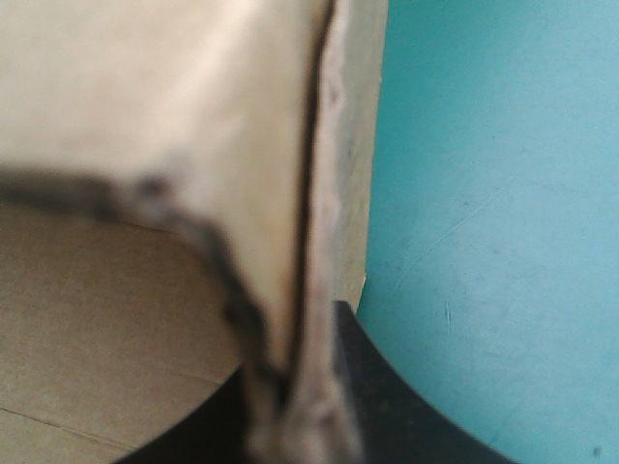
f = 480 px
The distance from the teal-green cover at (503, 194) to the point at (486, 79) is 71 mm.
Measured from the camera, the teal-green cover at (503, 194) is 241 mm away.
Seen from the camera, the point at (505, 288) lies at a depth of 224 mm.
